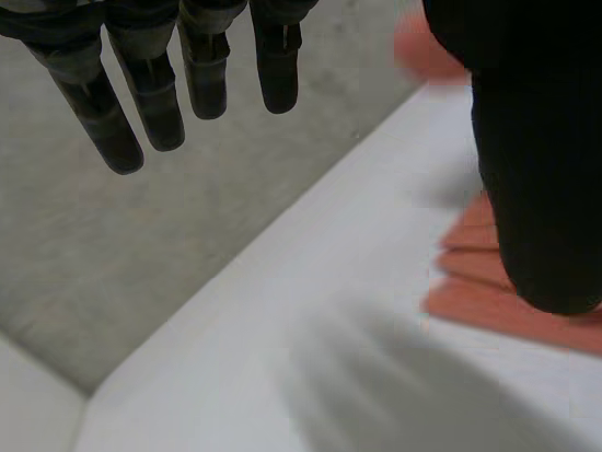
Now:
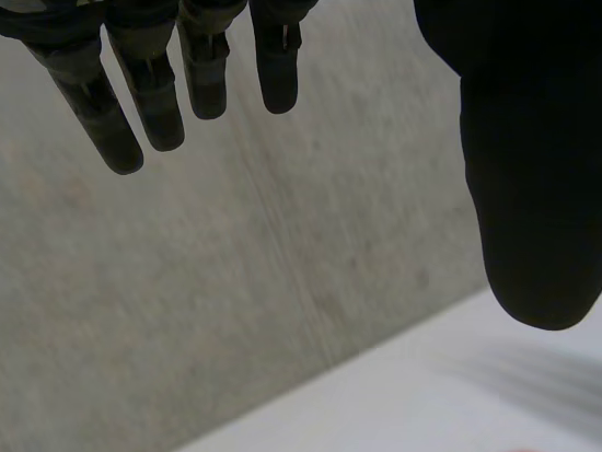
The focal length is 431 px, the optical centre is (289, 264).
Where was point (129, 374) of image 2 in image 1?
[151, 210]
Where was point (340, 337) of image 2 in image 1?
[349, 117]
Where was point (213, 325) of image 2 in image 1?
[214, 138]
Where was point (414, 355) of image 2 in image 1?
[428, 102]
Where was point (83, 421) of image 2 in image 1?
[126, 265]
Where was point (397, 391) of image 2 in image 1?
[417, 133]
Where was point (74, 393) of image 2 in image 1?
[107, 241]
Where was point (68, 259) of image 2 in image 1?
[43, 110]
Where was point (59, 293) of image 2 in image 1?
[50, 148]
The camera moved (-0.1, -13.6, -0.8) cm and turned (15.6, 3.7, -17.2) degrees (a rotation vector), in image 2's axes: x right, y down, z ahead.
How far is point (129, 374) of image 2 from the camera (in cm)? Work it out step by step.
In image 1: (151, 210)
Lens distortion: small
Without the rotation = (151, 210) rotated by (-15.6, -3.7, 17.2) degrees = (126, 283)
Disparity in y = 283 - 374 = -91 px
Pixels from centre = 283 - 264 = 19 px
Depth = (focal length × move down - pixels from centre × move ahead) / disparity = (431 × (-13.6) - 19 × (-0.8)) / (-91) = (-5861.6 - (-15.2)) / (-91) = -5846.4 / (-91) = 64.2 cm
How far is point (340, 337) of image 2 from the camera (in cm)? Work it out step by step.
In image 1: (349, 117)
Lens distortion: small
Without the rotation = (349, 117) rotated by (-15.6, -3.7, 17.2) degrees = (340, 257)
Disparity in y = 257 - 337 = -80 px
Pixels from centre = 257 - 264 = -7 px
Depth = (focal length × move down - pixels from centre × move ahead) / disparity = (431 × (-13.6) - (-7) × (-0.8)) / (-80) = (-5861.6 - 5.6) / (-80) = -5867.2 / (-80) = 73.3 cm
